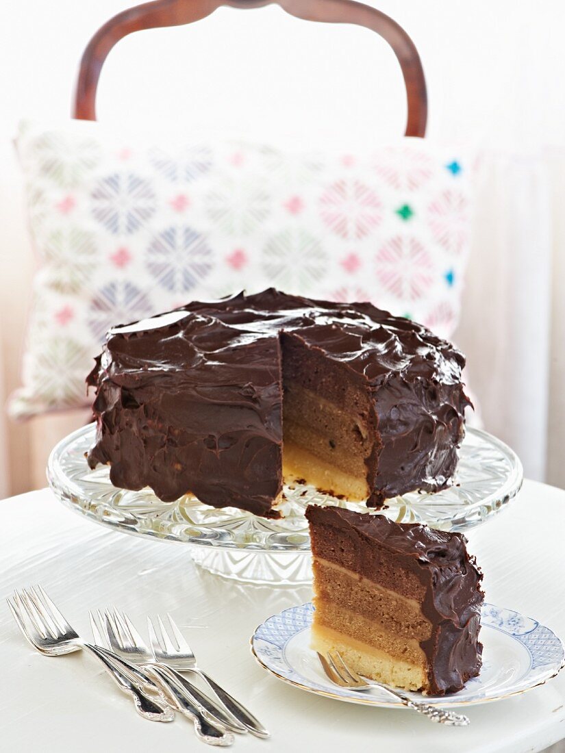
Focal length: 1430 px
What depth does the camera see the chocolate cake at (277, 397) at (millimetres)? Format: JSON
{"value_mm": 924}
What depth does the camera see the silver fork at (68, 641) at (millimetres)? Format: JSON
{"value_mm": 814}
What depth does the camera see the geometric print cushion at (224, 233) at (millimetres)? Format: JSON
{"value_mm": 1286}
